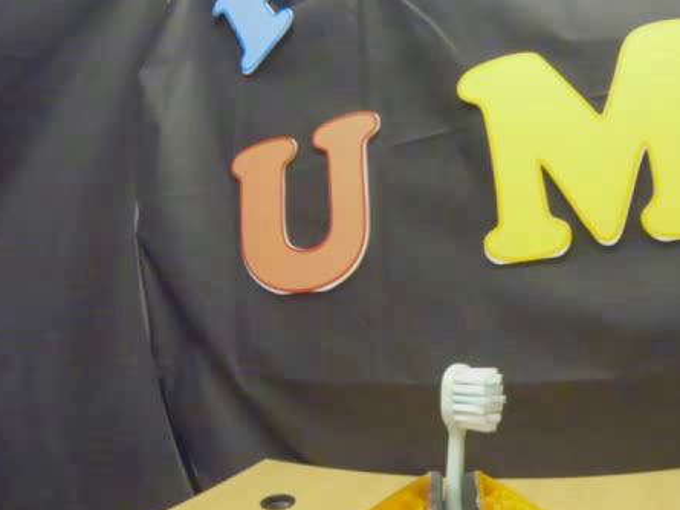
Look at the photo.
> The surface at <604, 190>: more than 100 cm from the lens or not? (Y/N)
N
> Next, the distance between the surface at <64, 164> and the surface at <49, 234>. Give it in centimetres.
around 16.7 cm
> How far from the camera would you say the surface at <665, 20> is? Give it in centimetres.
around 46.2 cm
> checking depth order, the surface at <677, 318> or the surface at <77, 284> nearer the camera?
the surface at <677, 318>
> please estimate depth for the surface at <49, 234>
Give it in centimetres.
around 85.7 cm
